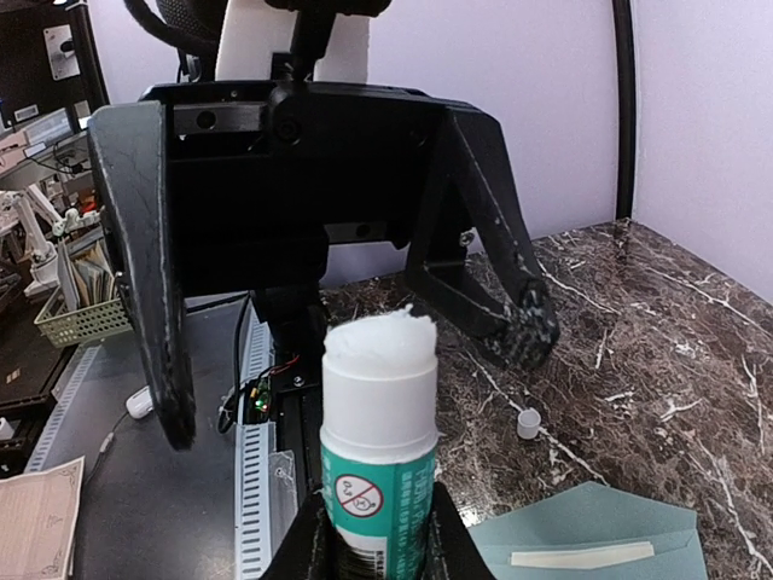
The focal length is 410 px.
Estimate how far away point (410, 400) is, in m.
0.067
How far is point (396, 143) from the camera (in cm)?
12.6
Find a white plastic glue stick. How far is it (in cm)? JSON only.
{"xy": [378, 447], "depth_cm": 6.6}
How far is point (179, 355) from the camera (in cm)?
6.4
